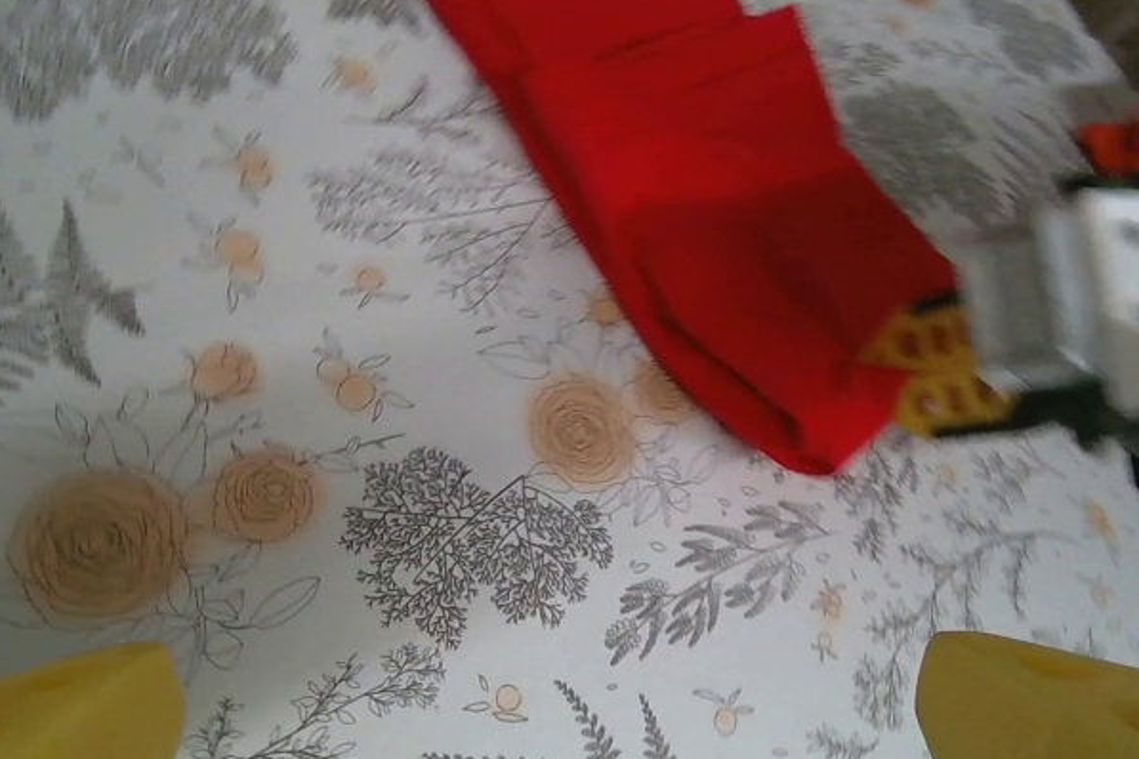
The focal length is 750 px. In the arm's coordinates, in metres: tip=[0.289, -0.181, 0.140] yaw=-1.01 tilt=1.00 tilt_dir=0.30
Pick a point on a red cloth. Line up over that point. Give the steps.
Red cloth: at (670, 113)
Going straight down, the gripper lands at: (373, 739)
Gap right in the image: about 0.096 m
Gap up in the image: about 0.239 m
Image right, in the arm's axes = (cos(yaw), sin(yaw)) = (cos(-1.01), sin(-1.01)) = (0.532, -0.847)
Image up, in the arm's axes = (-sin(yaw), cos(yaw)) = (0.847, 0.532)
Move = gap right * image right + gap up * image up = 0.096 * (0.532, -0.847) + 0.239 * (0.847, 0.532) = (0.254, 0.046) m
New position = tip + move = (0.289, -0.181) + (0.254, 0.046) = (0.543, -0.135) m
Length of the move = sqrt(0.254^2 + 0.046^2) = 0.258 m
Lined up before the move (within 0.02 m)? 0.258 >= 0.02, so no
